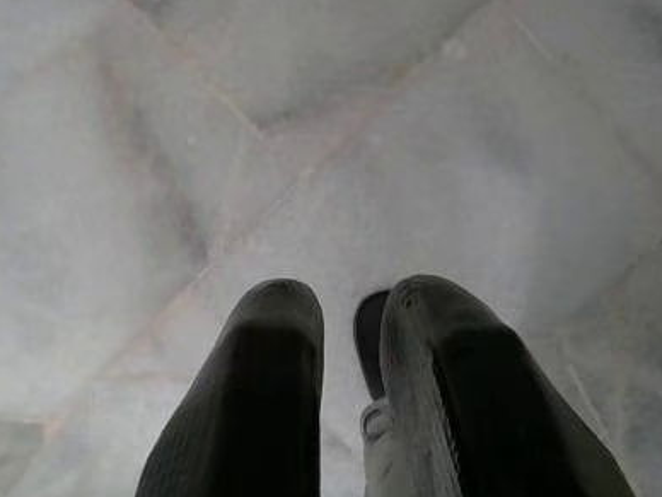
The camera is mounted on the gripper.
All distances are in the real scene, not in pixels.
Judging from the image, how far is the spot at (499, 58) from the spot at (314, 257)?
Around 25.6 centimeters

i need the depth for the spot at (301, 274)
Around 66.6 centimeters

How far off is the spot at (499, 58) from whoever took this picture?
Around 65.9 centimeters

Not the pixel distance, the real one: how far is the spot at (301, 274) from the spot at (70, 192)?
Around 24.6 centimeters

